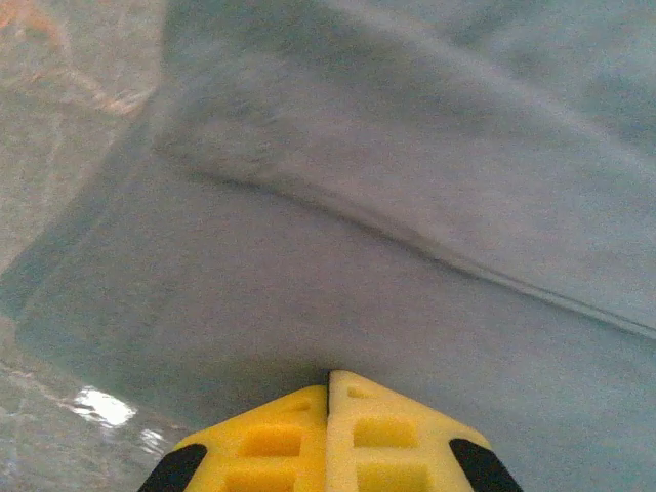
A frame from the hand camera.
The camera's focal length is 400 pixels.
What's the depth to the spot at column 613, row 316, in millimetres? 111 millimetres
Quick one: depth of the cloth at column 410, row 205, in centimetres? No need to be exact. 11 centimetres
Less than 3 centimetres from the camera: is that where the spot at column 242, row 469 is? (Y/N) N
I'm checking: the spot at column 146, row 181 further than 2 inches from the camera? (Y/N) Y
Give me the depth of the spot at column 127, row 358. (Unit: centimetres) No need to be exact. 10 centimetres
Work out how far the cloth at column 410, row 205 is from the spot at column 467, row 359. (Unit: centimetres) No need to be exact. 4 centimetres
